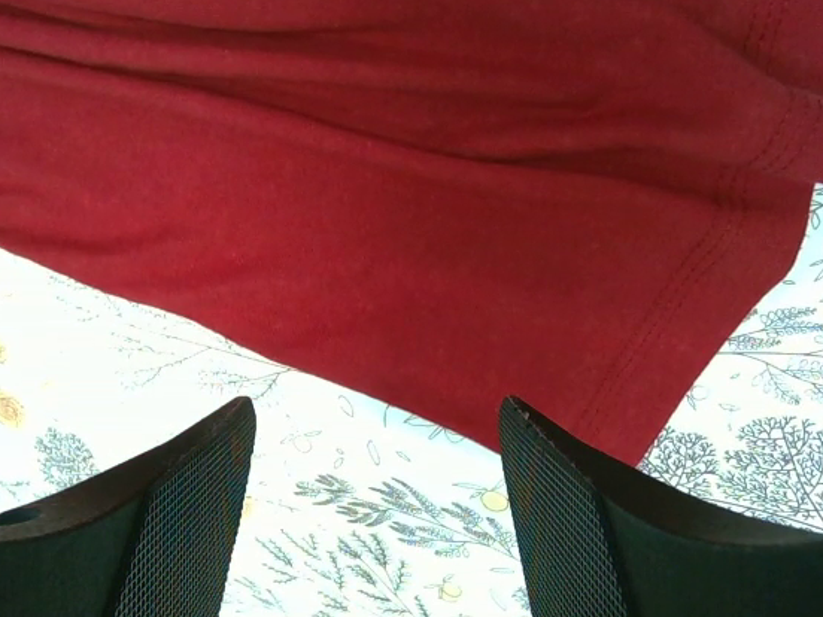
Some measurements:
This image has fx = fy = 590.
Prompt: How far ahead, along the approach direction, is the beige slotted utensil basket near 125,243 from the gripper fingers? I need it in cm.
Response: Not in frame

